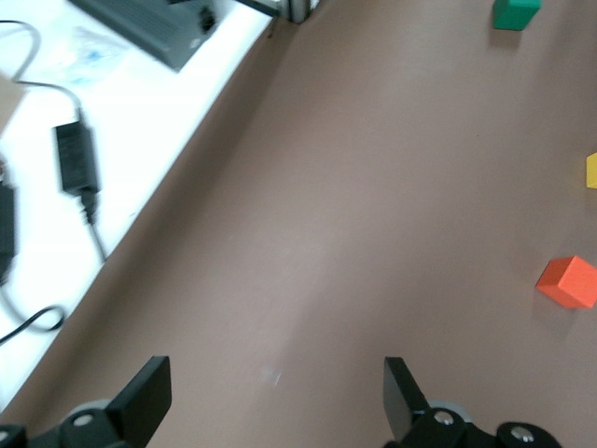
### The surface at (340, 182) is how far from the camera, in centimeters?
54.3 centimeters.

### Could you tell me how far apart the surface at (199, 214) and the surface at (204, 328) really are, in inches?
6.4 inches.

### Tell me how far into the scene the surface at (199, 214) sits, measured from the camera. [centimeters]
53.4 centimeters.

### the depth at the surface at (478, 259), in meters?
0.517 meters.

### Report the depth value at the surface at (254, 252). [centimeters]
52.2 centimeters.

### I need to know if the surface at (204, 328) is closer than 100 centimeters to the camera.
Yes.

